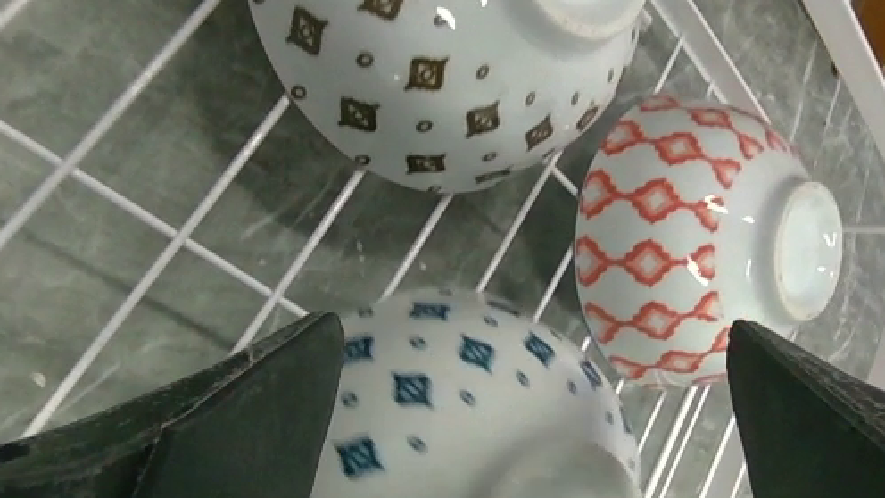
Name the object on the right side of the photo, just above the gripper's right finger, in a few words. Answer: A white bowl with a red pattern
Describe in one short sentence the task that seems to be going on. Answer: A gripper seems to be reaching for a bowl on a wire rack.
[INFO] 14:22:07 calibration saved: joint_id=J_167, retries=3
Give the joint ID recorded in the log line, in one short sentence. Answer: The joint ID in the log line is J_167.
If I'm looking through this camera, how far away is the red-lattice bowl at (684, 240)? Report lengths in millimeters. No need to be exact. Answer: ~223 mm
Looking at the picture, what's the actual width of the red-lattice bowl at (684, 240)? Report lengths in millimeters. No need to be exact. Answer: ~96 mm
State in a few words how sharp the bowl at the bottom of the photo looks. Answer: Somewhat blurry, out of focus
